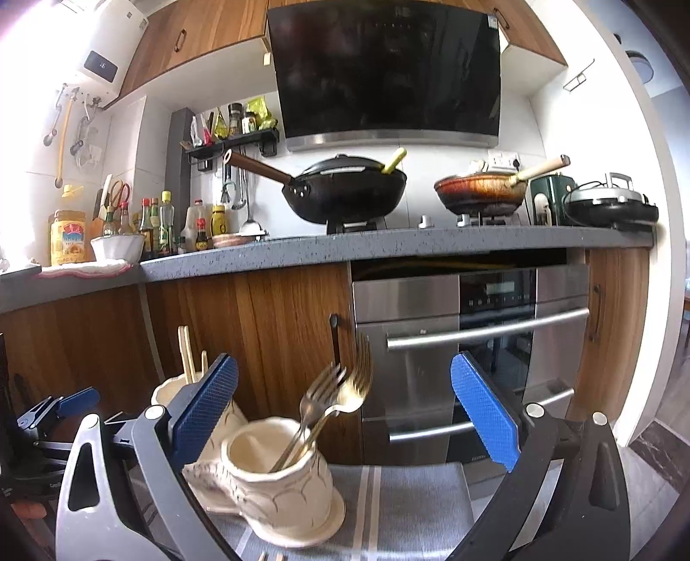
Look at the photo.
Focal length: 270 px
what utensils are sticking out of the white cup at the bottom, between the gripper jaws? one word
forks
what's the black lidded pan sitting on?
the stove burner
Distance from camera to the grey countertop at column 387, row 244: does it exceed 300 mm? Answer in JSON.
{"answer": true}
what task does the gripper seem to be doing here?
It seems to be handling the utensils in the ceramic holder.
